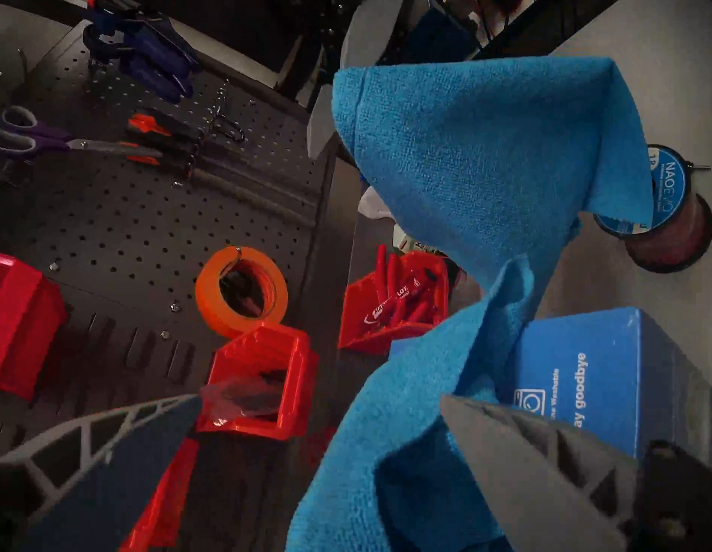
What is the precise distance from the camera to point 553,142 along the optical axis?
0.775 ft

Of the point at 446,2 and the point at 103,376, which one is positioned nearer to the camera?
the point at 103,376

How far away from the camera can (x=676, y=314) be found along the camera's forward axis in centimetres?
32.7

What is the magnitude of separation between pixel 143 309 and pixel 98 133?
27.2 centimetres

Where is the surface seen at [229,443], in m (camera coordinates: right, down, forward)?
(-0.153, 0.205, 0.416)

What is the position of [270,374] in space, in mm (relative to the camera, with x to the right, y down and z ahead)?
(-101, 118, 427)

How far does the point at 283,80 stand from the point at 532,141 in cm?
57.8

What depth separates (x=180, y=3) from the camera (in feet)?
1.298

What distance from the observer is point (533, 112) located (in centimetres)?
22.5

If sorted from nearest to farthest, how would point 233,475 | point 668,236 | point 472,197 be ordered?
point 472,197
point 668,236
point 233,475

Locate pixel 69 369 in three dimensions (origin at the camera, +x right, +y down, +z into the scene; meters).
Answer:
(-0.314, 0.101, 0.346)

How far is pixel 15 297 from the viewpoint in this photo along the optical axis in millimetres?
239

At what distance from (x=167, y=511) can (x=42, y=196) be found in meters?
0.408

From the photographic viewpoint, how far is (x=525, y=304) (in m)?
0.201

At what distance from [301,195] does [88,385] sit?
0.429m

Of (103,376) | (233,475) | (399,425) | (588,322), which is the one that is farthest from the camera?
(233,475)

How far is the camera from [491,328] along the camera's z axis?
0.633 feet

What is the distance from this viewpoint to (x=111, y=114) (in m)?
0.485

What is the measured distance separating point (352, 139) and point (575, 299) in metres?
0.345

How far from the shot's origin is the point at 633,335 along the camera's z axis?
0.153 m

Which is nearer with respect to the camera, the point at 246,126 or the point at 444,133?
the point at 444,133

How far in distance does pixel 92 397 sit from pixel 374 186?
371mm

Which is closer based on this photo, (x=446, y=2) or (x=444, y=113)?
(x=444, y=113)
